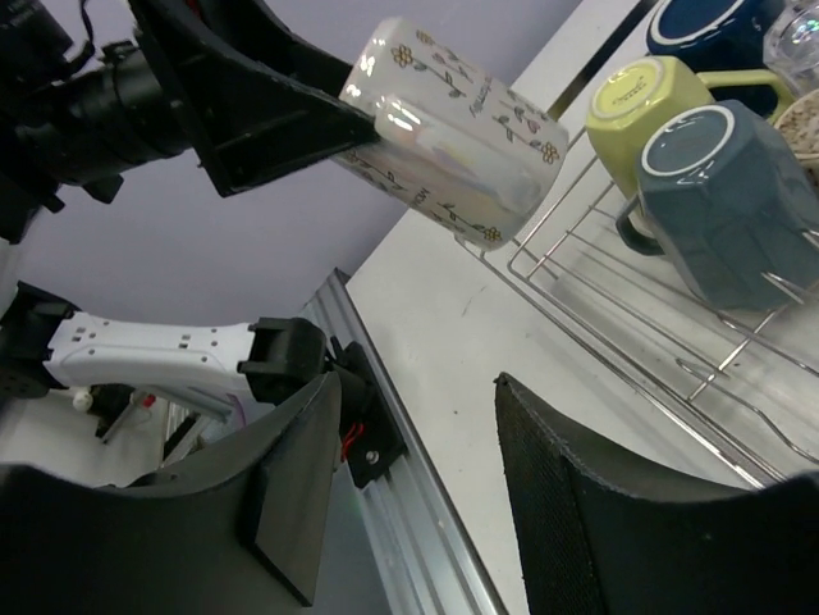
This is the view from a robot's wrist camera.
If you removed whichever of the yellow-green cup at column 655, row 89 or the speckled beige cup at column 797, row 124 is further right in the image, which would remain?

The yellow-green cup

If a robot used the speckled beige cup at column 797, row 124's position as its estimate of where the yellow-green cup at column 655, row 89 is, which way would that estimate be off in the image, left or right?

Right

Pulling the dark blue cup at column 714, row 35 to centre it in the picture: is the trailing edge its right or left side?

Right

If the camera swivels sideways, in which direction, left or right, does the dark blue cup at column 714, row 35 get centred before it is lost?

Right

